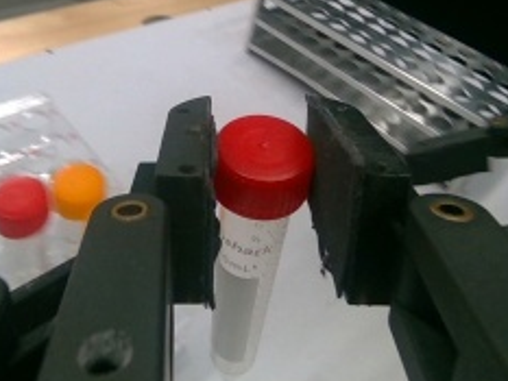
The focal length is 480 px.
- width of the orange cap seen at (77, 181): 1.9 cm
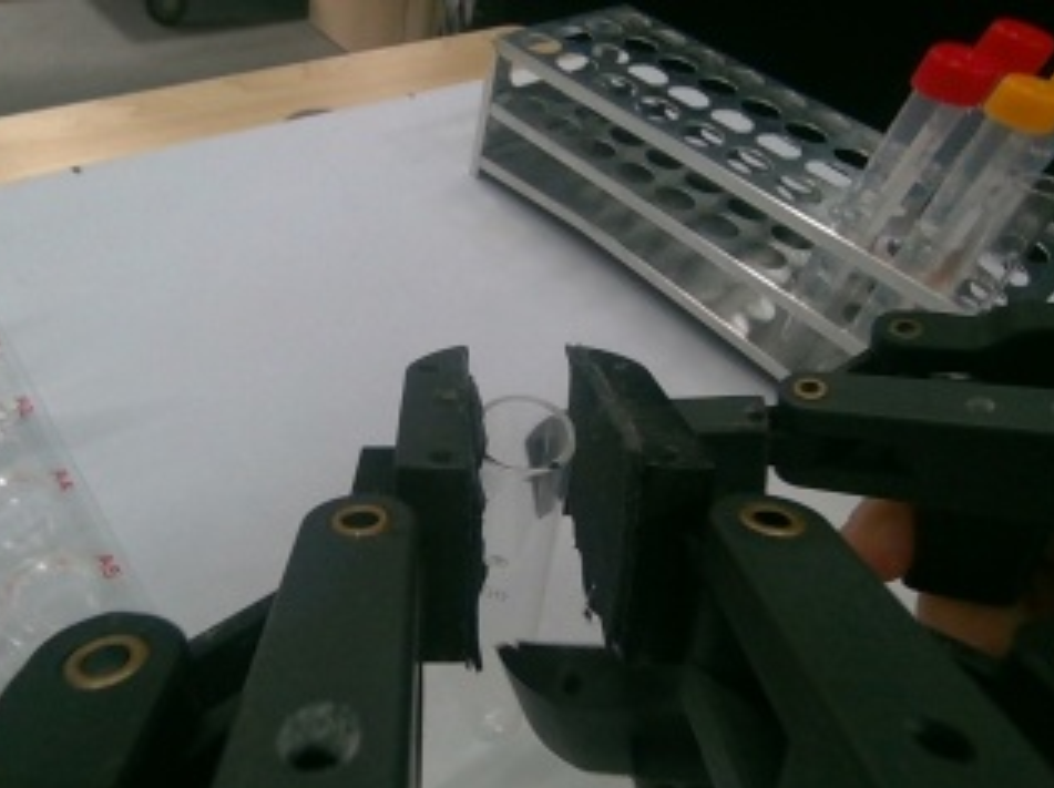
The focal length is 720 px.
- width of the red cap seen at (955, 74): 2.2 cm
